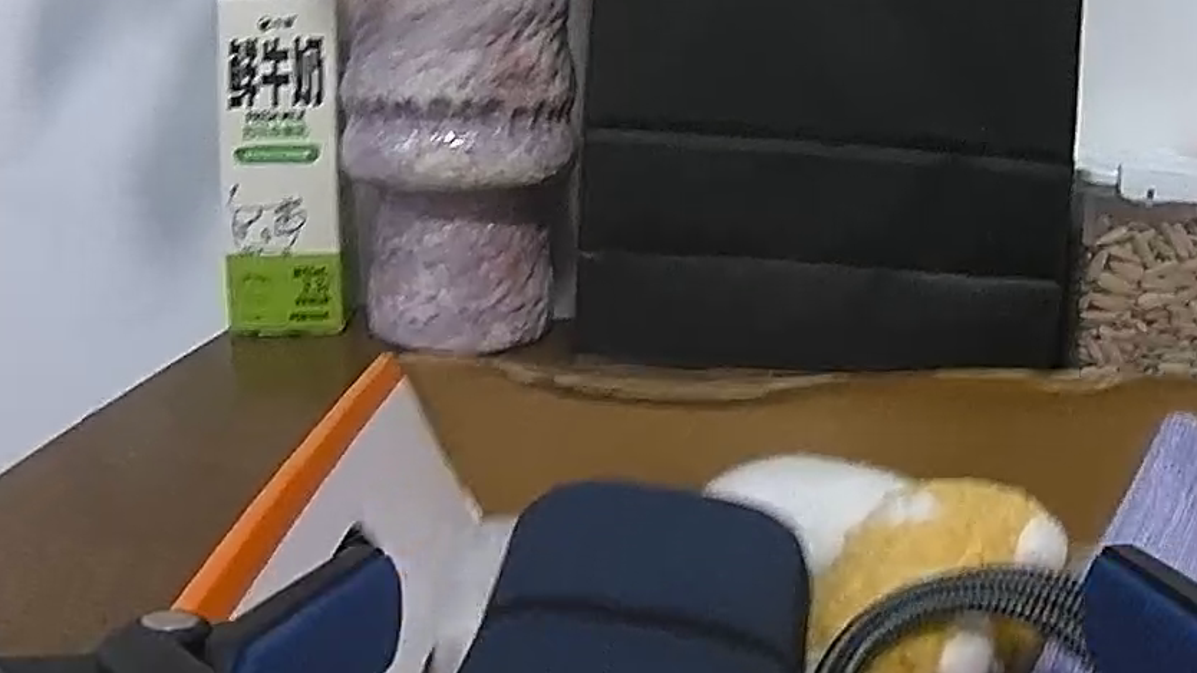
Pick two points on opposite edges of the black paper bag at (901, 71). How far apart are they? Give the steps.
Real span ≈ 25.3 cm
Edge pixels: (587, 60), (1077, 78)
Apparent span = √((1077 - 587)² + (78 - 60)²) = 490 px
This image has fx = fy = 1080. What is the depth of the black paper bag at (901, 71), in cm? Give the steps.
Depth = focal length · real span / apparent span = 1080 · 25.3 / 490 = 55.8 cm
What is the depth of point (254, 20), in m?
0.557
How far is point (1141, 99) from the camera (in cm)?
64.0
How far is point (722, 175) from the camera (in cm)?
55.2
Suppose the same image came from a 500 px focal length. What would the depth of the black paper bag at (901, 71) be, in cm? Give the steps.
Depth = focal length · real span / apparent span = 500 · 25.3 / 490 = 25.8 cm
